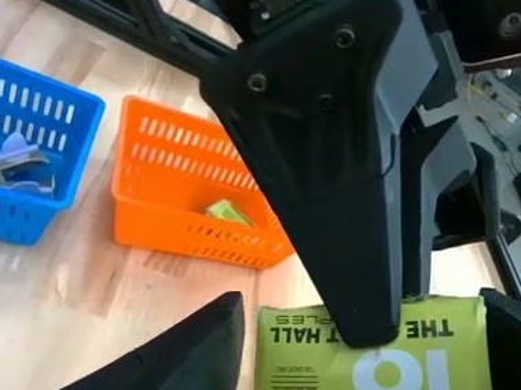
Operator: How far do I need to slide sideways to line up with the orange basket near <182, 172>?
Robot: 5.4 in left to line up with the orange basket near <182, 172>.
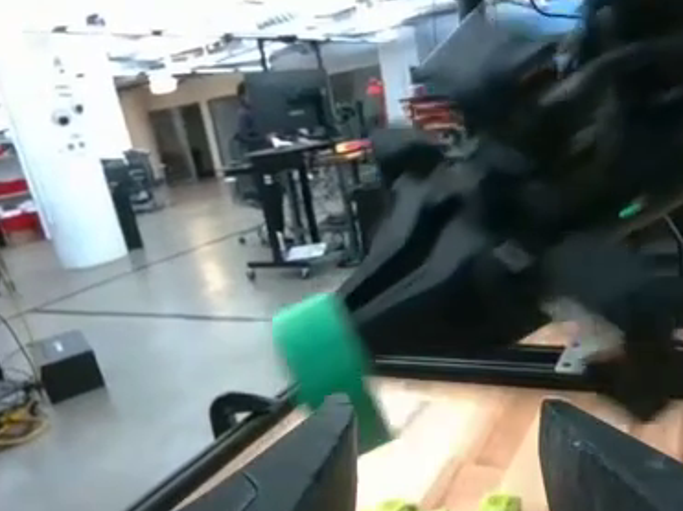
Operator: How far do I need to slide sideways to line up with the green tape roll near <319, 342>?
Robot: 1.5 in left to line up with the green tape roll near <319, 342>.
